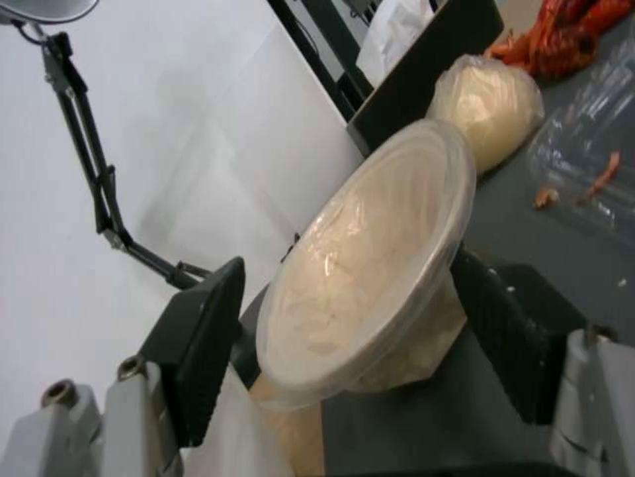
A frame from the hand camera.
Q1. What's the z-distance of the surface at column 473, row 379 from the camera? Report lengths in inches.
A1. ~6.5 inches

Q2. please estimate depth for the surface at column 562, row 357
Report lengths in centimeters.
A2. ~8.3 centimeters

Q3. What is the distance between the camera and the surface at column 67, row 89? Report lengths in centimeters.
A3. ~33.1 centimeters

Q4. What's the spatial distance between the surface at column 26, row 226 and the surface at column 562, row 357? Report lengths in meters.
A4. ~0.753 meters

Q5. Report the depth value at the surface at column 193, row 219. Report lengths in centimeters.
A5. ~58.2 centimeters

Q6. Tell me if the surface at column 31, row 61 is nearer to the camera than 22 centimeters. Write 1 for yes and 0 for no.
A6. 0

